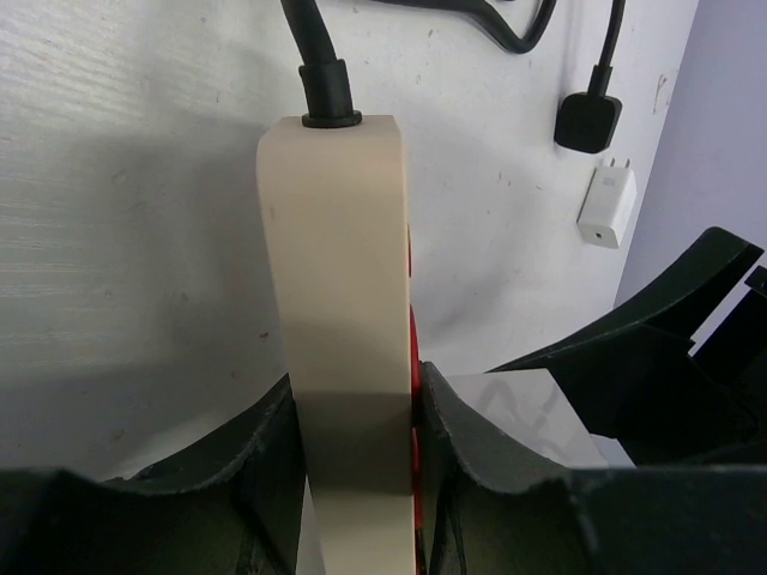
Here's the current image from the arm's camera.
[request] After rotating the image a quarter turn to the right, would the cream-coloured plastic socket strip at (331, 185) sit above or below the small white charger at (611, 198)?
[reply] Above
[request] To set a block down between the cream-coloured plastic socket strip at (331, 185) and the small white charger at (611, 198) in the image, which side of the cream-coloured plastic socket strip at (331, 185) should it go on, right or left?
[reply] Right
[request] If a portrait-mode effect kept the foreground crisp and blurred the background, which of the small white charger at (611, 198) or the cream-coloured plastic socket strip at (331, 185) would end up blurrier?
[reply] The small white charger
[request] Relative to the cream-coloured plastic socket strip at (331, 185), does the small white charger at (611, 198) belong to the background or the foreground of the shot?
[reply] The background
